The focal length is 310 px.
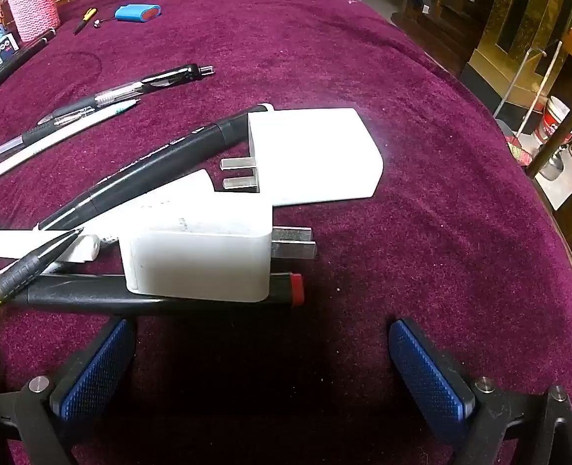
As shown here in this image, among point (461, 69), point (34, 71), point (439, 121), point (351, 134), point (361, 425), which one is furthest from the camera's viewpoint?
point (461, 69)

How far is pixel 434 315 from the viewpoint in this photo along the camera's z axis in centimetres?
11.9

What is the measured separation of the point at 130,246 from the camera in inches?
3.32

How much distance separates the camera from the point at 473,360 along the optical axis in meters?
0.11

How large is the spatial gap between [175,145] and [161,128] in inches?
1.64

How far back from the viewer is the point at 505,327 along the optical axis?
115 millimetres

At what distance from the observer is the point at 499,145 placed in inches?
7.24

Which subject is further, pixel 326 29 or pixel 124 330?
pixel 326 29

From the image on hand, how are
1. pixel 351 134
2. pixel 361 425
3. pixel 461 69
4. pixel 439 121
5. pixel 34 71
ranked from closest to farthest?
1. pixel 361 425
2. pixel 351 134
3. pixel 439 121
4. pixel 34 71
5. pixel 461 69

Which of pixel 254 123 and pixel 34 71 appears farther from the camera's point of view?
pixel 34 71

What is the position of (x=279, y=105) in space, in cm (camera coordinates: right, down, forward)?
(-0.3, -8.4, 19.0)

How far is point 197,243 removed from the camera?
3.38 inches

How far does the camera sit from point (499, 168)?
16.9cm

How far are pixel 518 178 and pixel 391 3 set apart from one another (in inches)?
159.02

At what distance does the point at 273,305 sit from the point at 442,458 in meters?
0.10

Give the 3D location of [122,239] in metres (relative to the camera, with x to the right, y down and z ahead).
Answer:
(-0.050, 0.002, 0.084)

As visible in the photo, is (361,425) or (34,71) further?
(34,71)

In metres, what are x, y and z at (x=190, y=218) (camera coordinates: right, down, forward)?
(-0.029, -0.004, 0.089)

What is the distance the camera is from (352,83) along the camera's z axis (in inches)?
8.40

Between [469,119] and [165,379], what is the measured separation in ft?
0.82

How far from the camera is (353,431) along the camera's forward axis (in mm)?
93

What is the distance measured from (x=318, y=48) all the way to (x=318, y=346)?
25.3cm

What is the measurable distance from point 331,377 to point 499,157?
187mm
